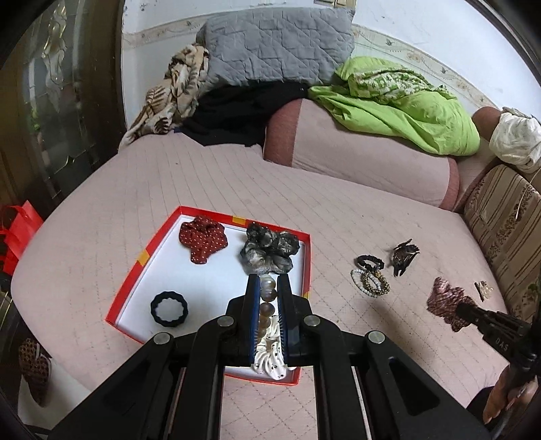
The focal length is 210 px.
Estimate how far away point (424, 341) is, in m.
0.253
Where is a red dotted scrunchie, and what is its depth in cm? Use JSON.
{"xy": [203, 239], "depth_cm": 32.7}
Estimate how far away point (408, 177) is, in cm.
59.9
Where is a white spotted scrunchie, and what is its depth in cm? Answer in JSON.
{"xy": [271, 359], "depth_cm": 20.4}
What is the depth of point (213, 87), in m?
0.630
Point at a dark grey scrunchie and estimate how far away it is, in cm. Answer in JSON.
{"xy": [269, 252], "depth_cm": 32.0}
